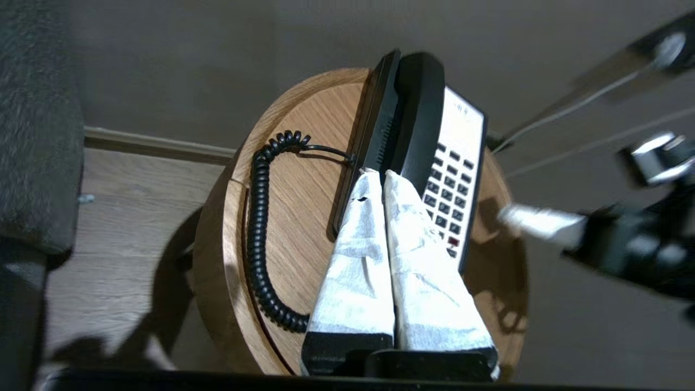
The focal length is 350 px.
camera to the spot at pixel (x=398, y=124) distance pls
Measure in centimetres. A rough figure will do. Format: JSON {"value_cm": 35}
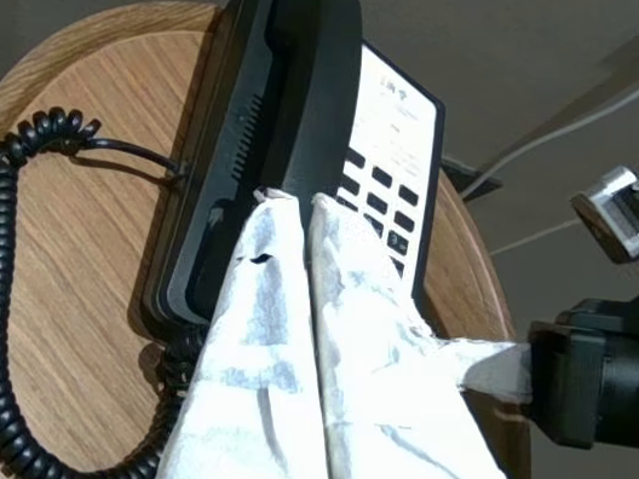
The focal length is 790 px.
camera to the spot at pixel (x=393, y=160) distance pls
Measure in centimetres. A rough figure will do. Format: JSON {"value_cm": 47}
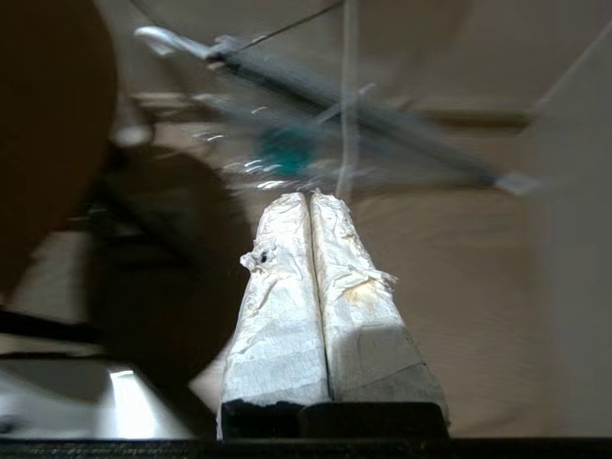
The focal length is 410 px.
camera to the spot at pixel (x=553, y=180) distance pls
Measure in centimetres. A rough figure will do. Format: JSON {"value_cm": 74}
